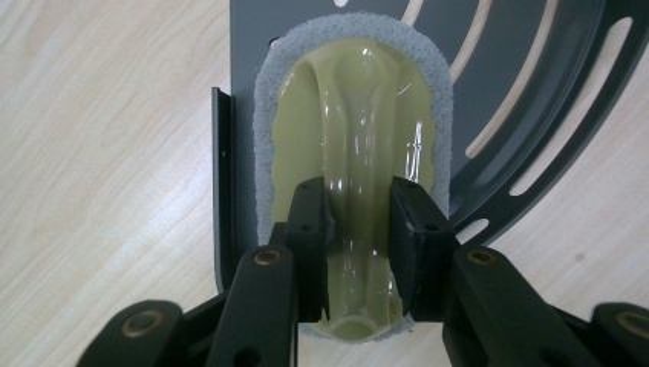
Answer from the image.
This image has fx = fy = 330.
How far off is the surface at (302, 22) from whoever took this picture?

7.5 in.

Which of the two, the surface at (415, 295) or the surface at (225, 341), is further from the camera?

The surface at (415, 295).

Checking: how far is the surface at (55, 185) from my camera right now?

7.8 in.

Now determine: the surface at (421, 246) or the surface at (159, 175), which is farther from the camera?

The surface at (159, 175).

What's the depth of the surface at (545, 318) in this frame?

2.1 in.

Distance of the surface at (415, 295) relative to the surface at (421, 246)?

0.5 in.

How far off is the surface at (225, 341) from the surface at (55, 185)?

8.2 in.

